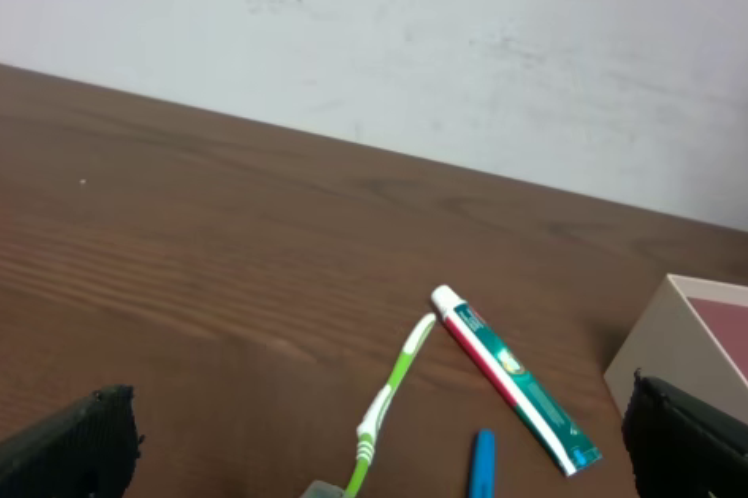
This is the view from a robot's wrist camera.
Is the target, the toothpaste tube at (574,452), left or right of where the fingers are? I'm going with right.
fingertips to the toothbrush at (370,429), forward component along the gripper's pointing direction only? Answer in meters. 0.130 meters in the pointing direction.
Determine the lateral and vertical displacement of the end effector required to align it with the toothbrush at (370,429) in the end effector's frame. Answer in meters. The sideways and vertical offset from the gripper's axis to the toothbrush at (370,429) is 0.001 meters to the left and 0.148 meters down.
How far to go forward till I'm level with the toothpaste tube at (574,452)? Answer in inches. Still 5.2 inches.
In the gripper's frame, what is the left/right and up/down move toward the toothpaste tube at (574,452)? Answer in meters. Move the gripper 0.115 meters to the right and 0.170 meters down.
